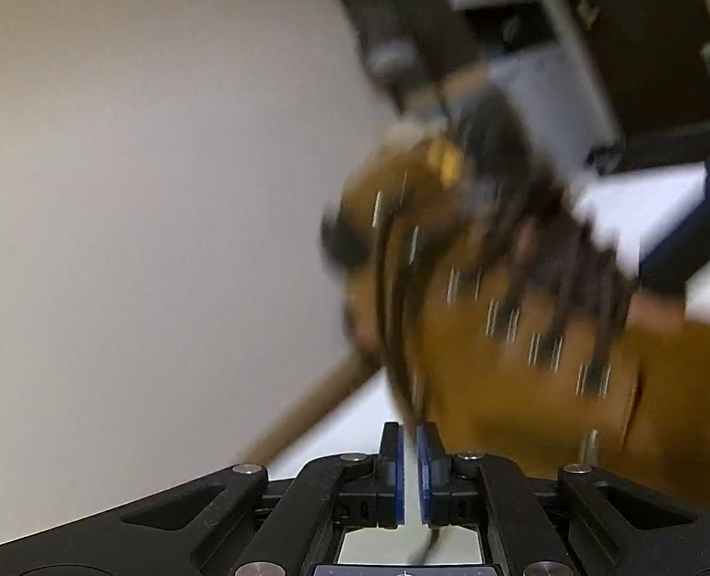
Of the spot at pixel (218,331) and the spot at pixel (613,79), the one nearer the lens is the spot at pixel (218,331).
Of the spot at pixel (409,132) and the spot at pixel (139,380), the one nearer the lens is the spot at pixel (139,380).
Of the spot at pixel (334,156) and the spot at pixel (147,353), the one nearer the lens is the spot at pixel (147,353).
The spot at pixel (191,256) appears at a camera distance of 179 centimeters.
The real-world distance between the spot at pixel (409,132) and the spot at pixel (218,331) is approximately 123 centimeters.
